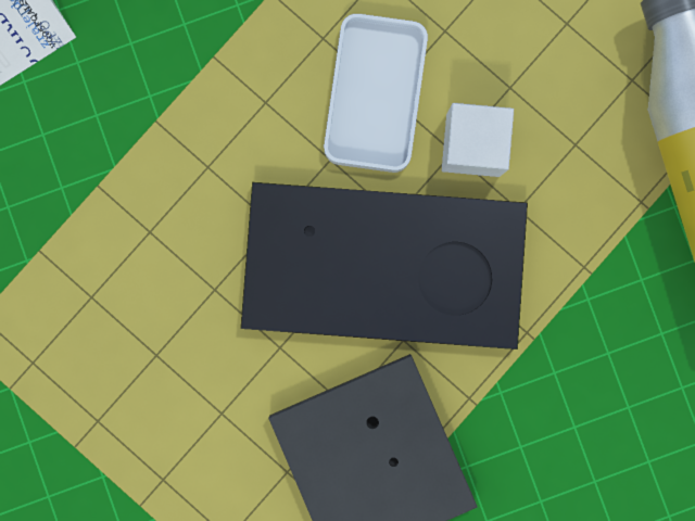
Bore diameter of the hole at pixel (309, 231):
0.6 centimetres
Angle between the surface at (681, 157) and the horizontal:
65°
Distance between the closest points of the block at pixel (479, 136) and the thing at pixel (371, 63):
1.5 centimetres
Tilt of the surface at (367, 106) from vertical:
90°
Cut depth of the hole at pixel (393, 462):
0.5 centimetres
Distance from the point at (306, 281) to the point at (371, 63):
11.6 centimetres
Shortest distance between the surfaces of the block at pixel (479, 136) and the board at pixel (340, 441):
9.4 centimetres
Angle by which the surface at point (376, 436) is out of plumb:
90°
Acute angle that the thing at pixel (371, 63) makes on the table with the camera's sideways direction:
82°
